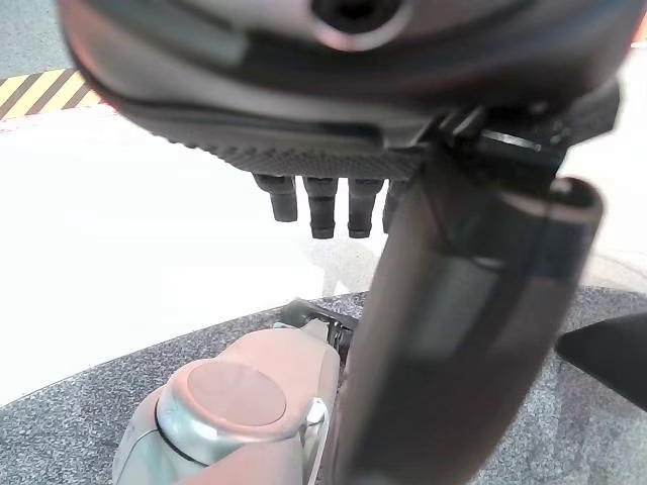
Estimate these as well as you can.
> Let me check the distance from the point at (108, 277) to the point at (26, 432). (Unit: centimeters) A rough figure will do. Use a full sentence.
The segment joining the point at (108, 277) and the point at (26, 432) has a length of 24 cm.
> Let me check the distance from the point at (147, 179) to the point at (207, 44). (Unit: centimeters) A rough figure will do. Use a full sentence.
The segment joining the point at (147, 179) and the point at (207, 44) has a length of 55 cm.
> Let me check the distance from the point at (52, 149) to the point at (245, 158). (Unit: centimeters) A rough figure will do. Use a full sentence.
The segment joining the point at (52, 149) and the point at (245, 158) has a length of 63 cm.
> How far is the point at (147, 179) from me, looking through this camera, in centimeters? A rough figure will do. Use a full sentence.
In camera coordinates, the point at (147, 179) has a depth of 51 cm.
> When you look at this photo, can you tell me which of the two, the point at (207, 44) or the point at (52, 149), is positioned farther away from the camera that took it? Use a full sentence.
Of the pair the point at (207, 44) and the point at (52, 149), the one farther out is the point at (52, 149).
